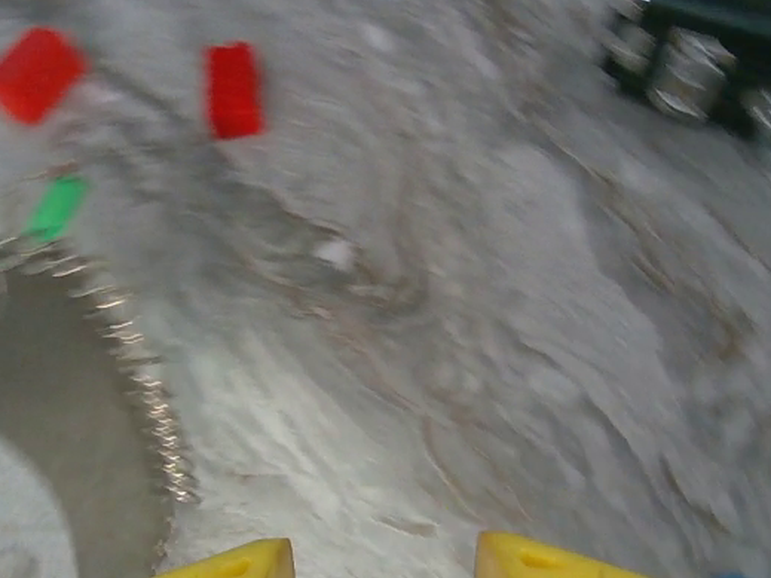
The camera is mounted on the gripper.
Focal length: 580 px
Operator: Swiping the red block at (x=42, y=67) toward the gripper: left or right, from the camera's view?
Robot: right
Operator: If you crop this photo from the top edge downward, is the green key at (x=58, y=205) the last of the two to be cut away, compared with the red block at (x=42, y=67)?
Robot: yes
